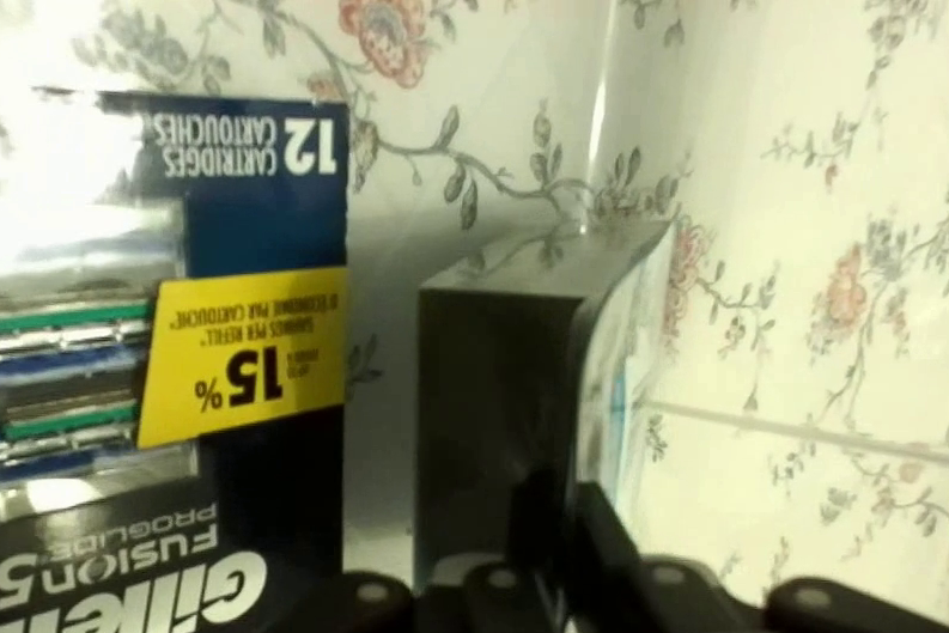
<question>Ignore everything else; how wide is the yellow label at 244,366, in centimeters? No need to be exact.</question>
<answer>3cm</answer>
